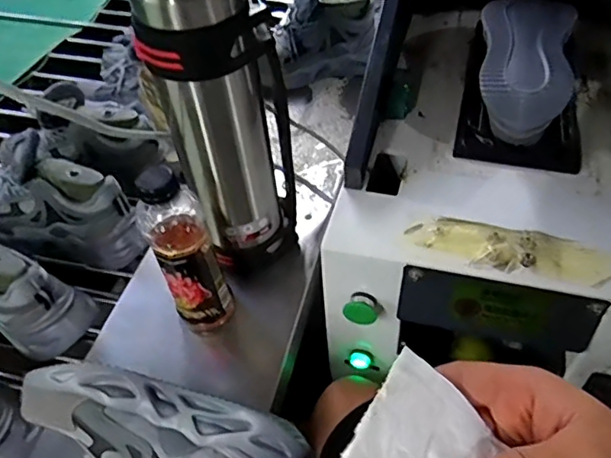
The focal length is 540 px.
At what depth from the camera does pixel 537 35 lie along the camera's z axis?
0.622m

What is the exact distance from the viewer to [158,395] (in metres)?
0.531

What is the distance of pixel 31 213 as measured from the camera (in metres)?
0.795

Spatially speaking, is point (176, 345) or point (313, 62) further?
point (313, 62)

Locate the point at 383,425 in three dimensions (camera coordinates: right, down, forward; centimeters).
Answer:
(3.3, 8.4, 22.5)

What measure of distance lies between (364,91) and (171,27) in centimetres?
23.8

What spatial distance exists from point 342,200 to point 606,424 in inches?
16.04

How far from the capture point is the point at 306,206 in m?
0.815

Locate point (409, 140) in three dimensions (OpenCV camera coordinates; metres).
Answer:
(0.133, -0.111, 0.679)

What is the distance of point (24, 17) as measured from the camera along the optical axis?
1349 millimetres

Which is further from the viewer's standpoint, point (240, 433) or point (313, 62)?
point (313, 62)

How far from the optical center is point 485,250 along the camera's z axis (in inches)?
21.63

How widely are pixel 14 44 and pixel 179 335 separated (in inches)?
36.92

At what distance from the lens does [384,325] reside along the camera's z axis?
635 mm

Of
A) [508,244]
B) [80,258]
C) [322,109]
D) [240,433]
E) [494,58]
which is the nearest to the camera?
[240,433]

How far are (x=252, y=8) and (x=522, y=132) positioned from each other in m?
0.326

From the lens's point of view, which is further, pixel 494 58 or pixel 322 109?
pixel 322 109

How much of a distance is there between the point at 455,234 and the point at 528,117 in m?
0.158

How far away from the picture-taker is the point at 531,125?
23.32 inches

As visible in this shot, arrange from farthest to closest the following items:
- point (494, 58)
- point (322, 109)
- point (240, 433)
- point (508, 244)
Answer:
point (322, 109) → point (494, 58) → point (508, 244) → point (240, 433)

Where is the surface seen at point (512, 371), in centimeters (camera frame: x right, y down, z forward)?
(10.2, 7.0, 25.6)

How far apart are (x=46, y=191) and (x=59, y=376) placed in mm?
308

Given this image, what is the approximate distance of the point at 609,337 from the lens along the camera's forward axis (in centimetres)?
54.9
